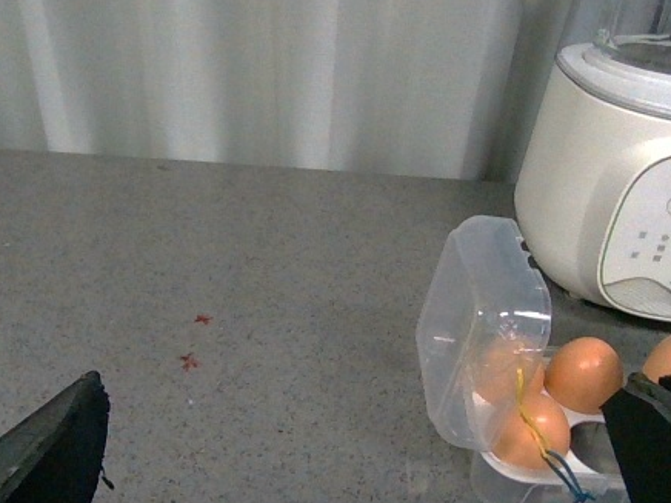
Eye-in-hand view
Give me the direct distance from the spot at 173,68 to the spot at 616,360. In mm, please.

Around 521 mm.

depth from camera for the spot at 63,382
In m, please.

0.387 m or so.

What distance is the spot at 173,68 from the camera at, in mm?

The spot at 173,68 sits about 661 mm away.

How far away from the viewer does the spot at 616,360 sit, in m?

About 0.366 m.

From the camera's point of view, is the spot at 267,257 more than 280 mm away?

Yes

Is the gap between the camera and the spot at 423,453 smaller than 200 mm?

No

